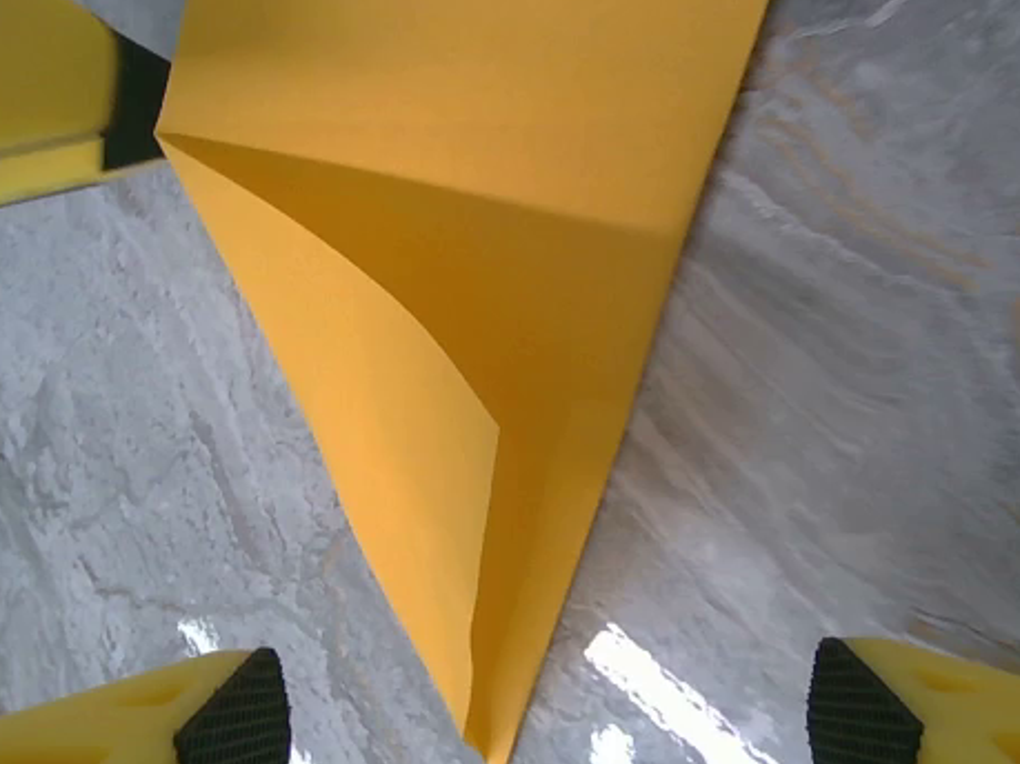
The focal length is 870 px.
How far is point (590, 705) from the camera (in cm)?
15.5
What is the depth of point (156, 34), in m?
0.238
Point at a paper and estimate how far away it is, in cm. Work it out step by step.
Pixel: (470, 34)
Edge pixels: (160, 127), (664, 296)
Span in pixels = √((664 - 160)² + (296 - 127)²) = 532 px
True span ≈ 9.4 cm
Depth = focal length × true span / span in pixels = 870 × 9.4 / 532 = 15.4 cm
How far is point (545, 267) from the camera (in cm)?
15.3
